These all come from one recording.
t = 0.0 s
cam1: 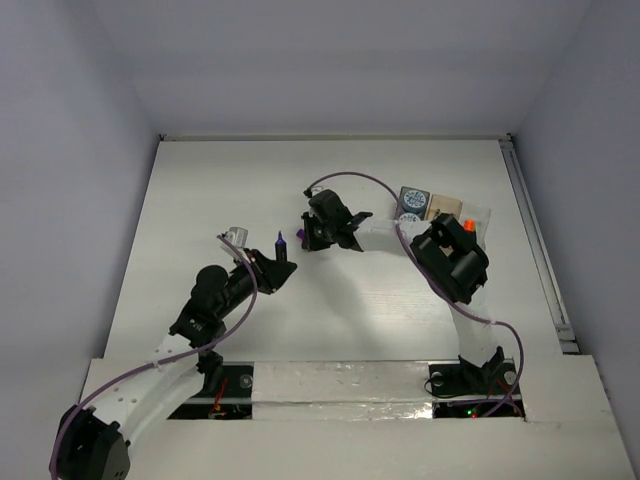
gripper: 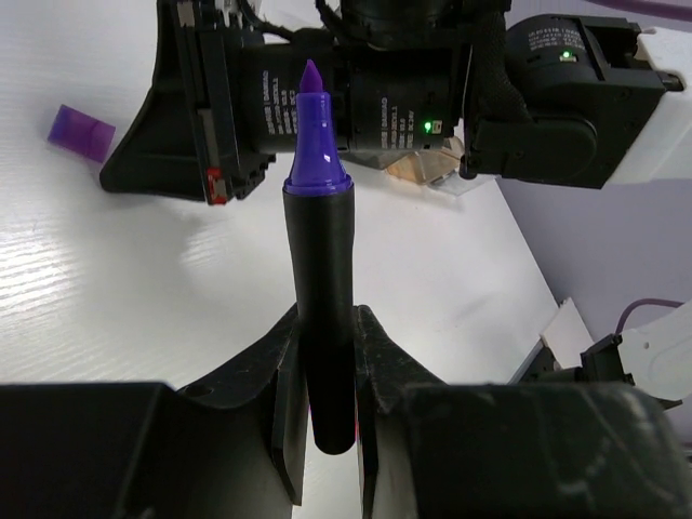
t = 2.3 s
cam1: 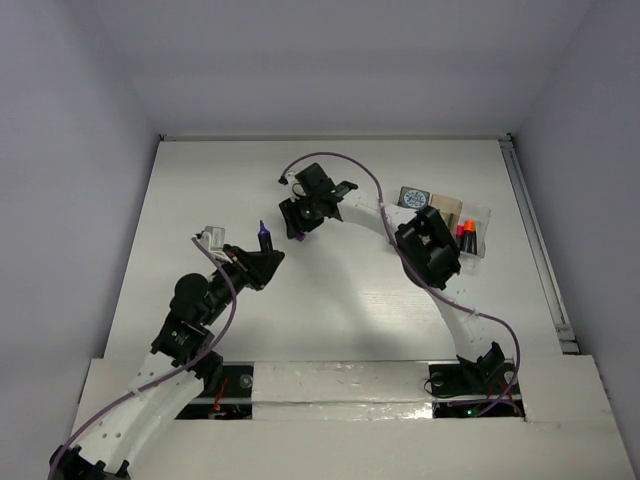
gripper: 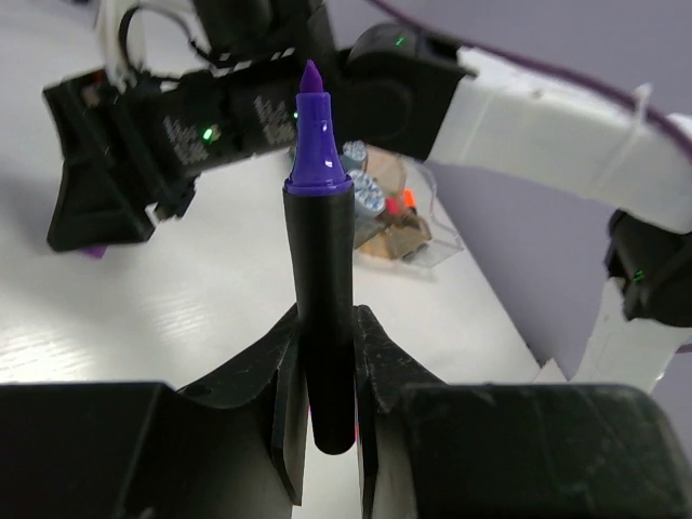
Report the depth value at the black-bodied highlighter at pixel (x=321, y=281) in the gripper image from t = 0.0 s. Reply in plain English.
98mm or so.
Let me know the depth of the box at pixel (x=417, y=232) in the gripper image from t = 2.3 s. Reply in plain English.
Roughly 556mm from the viewpoint.
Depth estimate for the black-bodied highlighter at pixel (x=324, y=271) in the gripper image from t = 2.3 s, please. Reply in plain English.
About 97mm from the camera.
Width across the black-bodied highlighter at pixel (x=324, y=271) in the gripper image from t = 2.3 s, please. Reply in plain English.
Close to 14mm.
